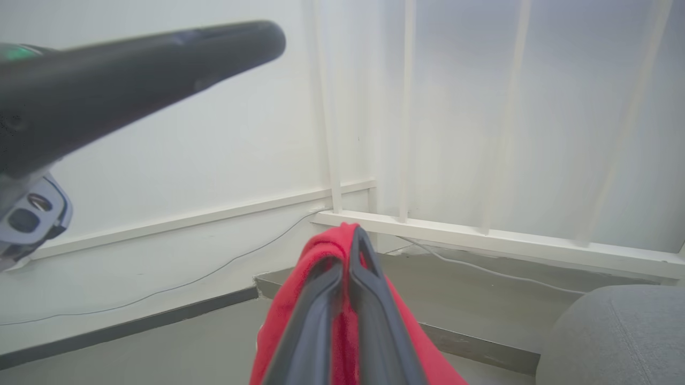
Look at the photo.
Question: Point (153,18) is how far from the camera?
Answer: 52.0 centimeters

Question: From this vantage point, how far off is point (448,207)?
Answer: 95.0 centimeters

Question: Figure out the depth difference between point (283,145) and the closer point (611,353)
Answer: 43.6 centimeters

